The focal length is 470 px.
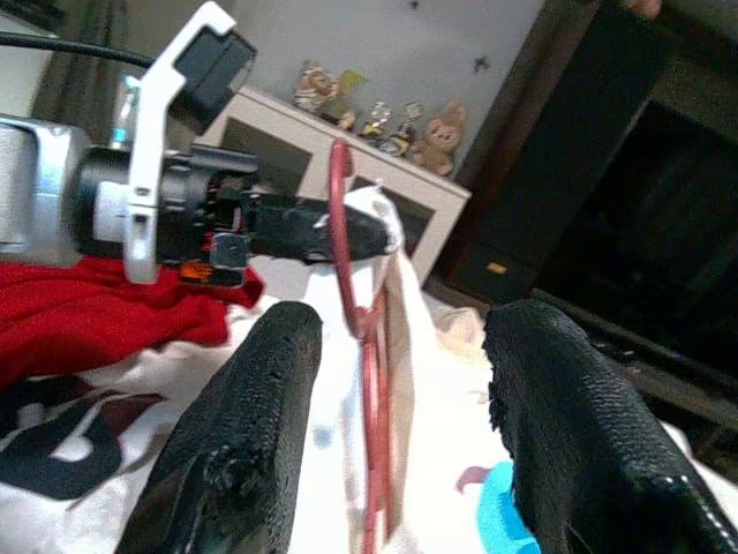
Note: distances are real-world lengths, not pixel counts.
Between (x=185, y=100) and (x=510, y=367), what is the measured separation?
18.0cm

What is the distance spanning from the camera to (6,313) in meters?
0.302

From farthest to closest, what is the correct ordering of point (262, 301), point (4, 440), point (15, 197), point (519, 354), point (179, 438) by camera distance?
point (262, 301), point (4, 440), point (15, 197), point (519, 354), point (179, 438)

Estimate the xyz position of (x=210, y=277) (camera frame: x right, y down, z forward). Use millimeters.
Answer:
(-75, 3, 218)

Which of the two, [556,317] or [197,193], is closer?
[556,317]

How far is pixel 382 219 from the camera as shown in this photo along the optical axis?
242mm

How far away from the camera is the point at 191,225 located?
205mm

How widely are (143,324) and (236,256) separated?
0.203 metres

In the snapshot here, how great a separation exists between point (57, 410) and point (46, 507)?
0.056 m

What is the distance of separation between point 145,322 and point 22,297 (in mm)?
82

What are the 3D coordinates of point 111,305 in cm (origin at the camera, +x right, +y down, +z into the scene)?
(-19.9, 2.6, 35.5)

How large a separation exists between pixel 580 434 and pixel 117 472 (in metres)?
0.295

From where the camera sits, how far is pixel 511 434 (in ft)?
0.279

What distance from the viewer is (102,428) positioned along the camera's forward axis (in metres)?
0.284

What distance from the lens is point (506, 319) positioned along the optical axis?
0.094 meters

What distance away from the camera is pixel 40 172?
184 mm

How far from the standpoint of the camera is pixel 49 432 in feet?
0.869

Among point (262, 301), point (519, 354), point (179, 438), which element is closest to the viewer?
point (179, 438)

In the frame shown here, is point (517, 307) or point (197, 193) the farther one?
point (197, 193)

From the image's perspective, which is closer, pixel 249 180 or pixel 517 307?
pixel 517 307

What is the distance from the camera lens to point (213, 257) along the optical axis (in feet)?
0.680

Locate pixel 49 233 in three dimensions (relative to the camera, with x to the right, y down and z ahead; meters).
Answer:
(-0.131, -0.016, 0.188)
